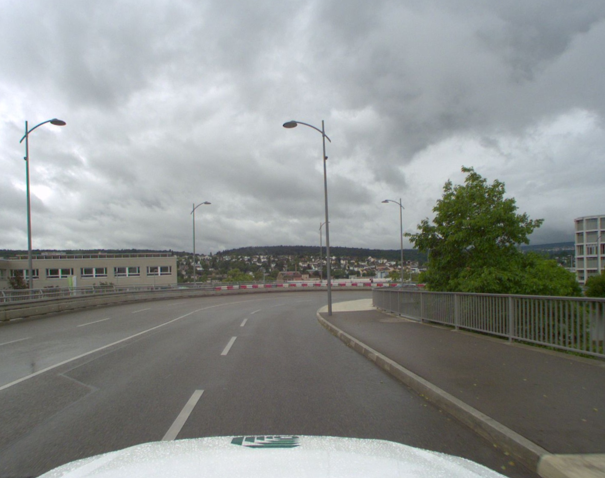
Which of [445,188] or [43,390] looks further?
[445,188]

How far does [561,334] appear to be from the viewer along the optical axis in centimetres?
4454

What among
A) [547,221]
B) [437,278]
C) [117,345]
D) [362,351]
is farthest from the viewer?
[437,278]

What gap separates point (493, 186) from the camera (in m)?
14.1

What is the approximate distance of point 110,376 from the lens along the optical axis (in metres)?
6.36

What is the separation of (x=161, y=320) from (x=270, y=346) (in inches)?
330

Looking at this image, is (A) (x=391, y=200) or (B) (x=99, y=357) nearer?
(B) (x=99, y=357)

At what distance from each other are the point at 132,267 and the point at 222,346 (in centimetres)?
5959

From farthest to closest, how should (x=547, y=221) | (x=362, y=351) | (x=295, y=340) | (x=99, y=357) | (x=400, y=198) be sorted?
1. (x=400, y=198)
2. (x=547, y=221)
3. (x=295, y=340)
4. (x=362, y=351)
5. (x=99, y=357)

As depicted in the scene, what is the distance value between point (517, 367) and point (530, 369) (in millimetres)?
175

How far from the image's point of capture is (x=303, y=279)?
50.4 metres

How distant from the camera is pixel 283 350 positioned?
361 inches

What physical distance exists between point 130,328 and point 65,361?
5.84 meters

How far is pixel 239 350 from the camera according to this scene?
30.3 feet

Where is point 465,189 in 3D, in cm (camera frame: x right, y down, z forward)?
(516, -151, 1414)

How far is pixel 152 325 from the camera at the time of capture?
1421 centimetres

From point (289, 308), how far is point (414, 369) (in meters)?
19.0

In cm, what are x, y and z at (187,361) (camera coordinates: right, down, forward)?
(-225, 236, 771)

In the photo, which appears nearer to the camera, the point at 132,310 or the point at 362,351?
the point at 362,351

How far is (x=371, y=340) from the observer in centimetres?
996

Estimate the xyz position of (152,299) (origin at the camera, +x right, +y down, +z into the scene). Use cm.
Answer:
(-1128, 450, 2971)

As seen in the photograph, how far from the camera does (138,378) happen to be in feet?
20.7

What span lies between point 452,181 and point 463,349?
7.30 metres
